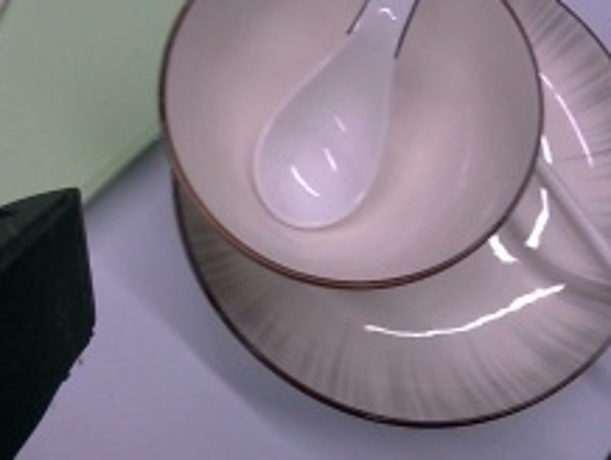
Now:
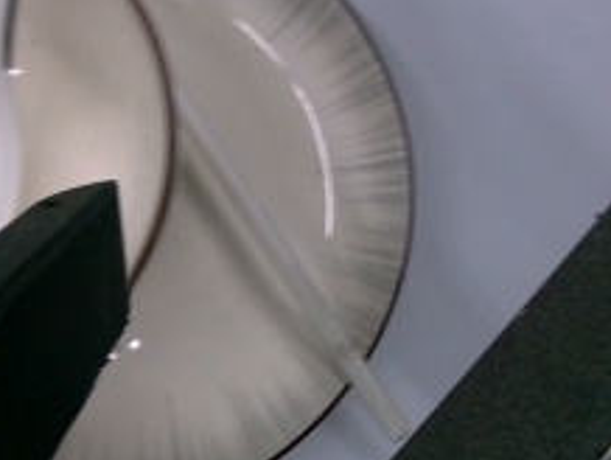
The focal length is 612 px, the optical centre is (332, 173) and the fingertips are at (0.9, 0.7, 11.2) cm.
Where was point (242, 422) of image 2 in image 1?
[538, 350]
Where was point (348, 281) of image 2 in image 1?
[610, 237]
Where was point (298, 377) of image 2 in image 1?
[579, 315]
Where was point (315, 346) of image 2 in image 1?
[598, 285]
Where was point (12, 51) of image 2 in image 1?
[402, 46]
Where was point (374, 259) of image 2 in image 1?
out of view
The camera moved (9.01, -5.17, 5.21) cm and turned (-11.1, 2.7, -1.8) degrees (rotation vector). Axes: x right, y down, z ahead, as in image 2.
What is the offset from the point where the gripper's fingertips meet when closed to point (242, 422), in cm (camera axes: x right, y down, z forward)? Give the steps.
Same point in image 1: (538, 350)
Lens distortion: small
With the camera's turn undone = (538, 350) rotated by (11.1, -2.7, 1.8) degrees = (496, 231)
Parallax in x = 496 - 242 = 254 px
Pixels from centre = 496 - 332 = 164 px
Depth = (focal length * move right - pixels from centre * move ahead) / parallax = (612 * 9.01 - 164 * 5.21) / 254 = (5514.12 - 854.44) / 254 = 4659.68 / 254 = 18.3 cm
Right of the camera = (x - centre x) * depth / focal length = (242 - 332) * 18.3 / 612 = -2.7 cm
Down from the camera = (y - centre y) * depth / focal length = (422 - 173) * 18.3 / 612 = 7.4 cm
Offset = (right, down, depth) - fingertips = (-2.7, 7.4, 18.3) - (0.9, 0.7, 11.2) = (-3.6, 6.7, 7.1) cm
Between the fingers? no
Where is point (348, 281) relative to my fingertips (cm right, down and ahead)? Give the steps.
Same point in image 1: (610, 237)
Lens distortion: small
With the camera's turn undone = (610, 237) rotated by (11.1, -2.7, 1.8) degrees = (575, 126)
Parallax in x = 575 - 348 = 227 px
Pixels from centre = 575 - 332 = 243 px
Depth = (focal length * move right - pixels from centre * move ahead) / parallax = (612 * 9.01 - 243 * 5.21) / 227 = (5514.12 - 1266.03) / 227 = 4248.09 / 227 = 18.7 cm
Right of the camera = (x - centre x) * depth / focal length = (348 - 332) * 18.7 / 612 = 0.5 cm
Down from the camera = (y - centre y) * depth / focal length = (281 - 173) * 18.7 / 612 = 3.3 cm
Offset = (right, down, depth) - fingertips = (0.5, 3.3, 18.7) - (0.9, 0.7, 11.2) = (-0.4, 2.6, 7.5) cm
Between the fingers? no
